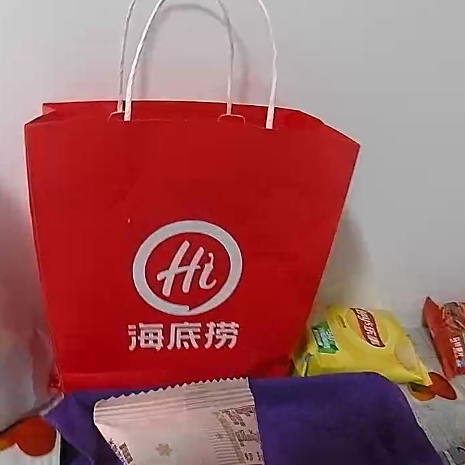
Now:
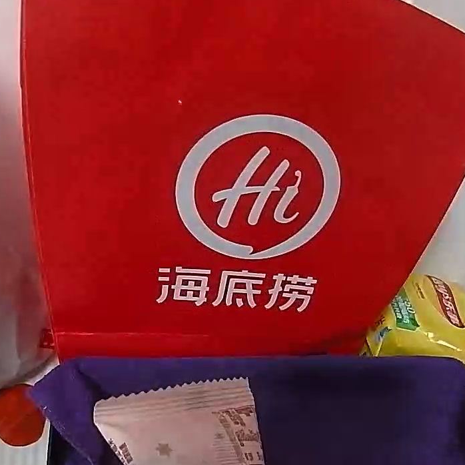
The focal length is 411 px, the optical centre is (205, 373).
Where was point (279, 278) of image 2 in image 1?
[211, 325]
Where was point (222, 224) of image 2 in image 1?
[166, 294]
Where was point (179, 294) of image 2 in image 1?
[143, 343]
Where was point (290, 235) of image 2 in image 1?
[212, 296]
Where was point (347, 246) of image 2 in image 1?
[255, 298]
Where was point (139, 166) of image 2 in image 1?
[108, 262]
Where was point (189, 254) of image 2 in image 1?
[146, 315]
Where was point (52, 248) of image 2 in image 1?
[56, 316]
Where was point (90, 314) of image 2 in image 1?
[84, 360]
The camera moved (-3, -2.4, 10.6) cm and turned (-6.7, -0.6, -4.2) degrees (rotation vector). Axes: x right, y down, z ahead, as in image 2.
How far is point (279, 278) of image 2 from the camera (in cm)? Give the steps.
Match in image 1: (211, 325)
Lens distortion: small
Corrected for the turn = (211, 325) rotated by (6.7, 0.6, 4.2) degrees = (221, 276)
Disparity in x = 221 - 279 = -58 px
Pixels from centre = 221 - 205 = 16 px
Depth = (focal length * move right - pixels from centre * move ahead) / disparity = (411 * (-3) - 16 * 10.6) / (-58) = (-1233 - 169.6) / (-58) = -1402.6 / (-58) = 24.2 cm
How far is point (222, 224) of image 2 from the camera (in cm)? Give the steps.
Match in image 1: (166, 294)
Lens distortion: too large to triangulate
Depth by eye: about 20.1 cm
